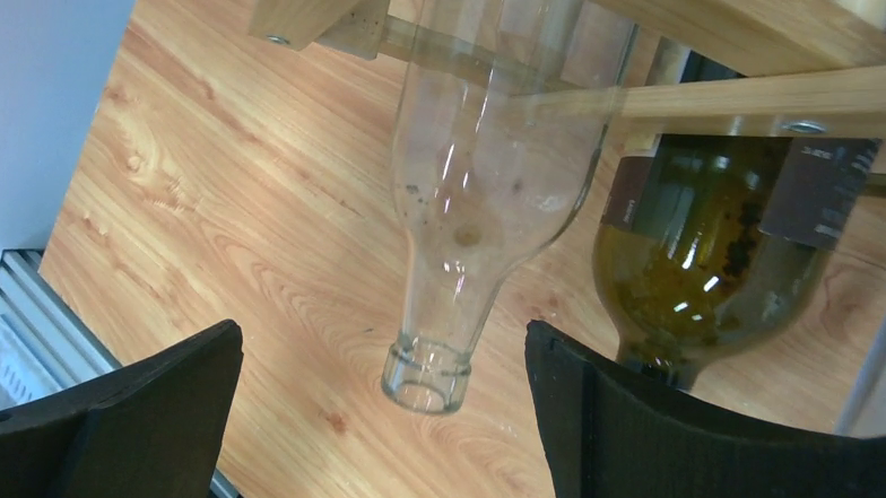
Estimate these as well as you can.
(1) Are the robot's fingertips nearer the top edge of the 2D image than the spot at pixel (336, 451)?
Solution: yes
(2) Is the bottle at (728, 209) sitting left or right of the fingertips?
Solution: right
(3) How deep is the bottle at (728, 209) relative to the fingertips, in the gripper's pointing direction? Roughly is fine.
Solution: 0.03 meters
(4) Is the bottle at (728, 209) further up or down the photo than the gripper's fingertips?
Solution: up
